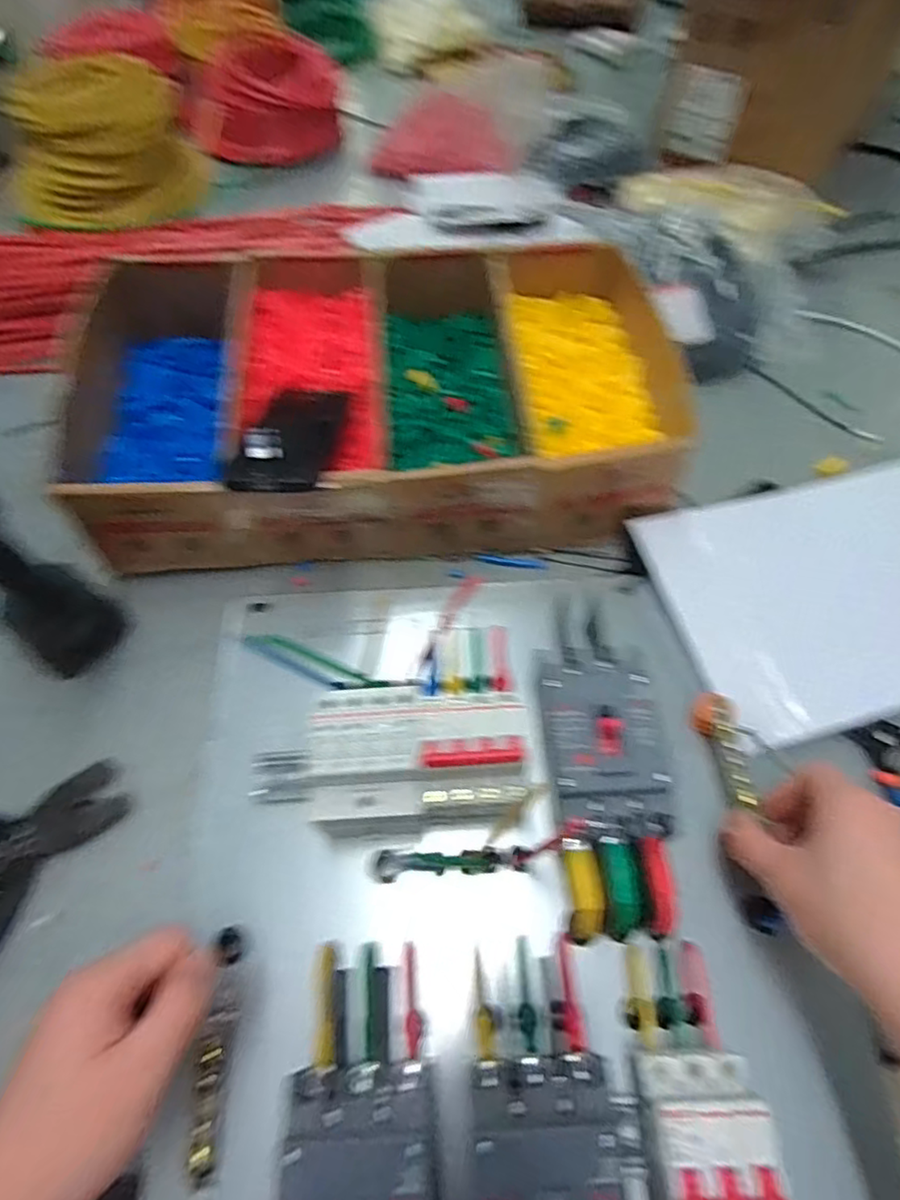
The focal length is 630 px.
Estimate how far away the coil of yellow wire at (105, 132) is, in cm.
83.6
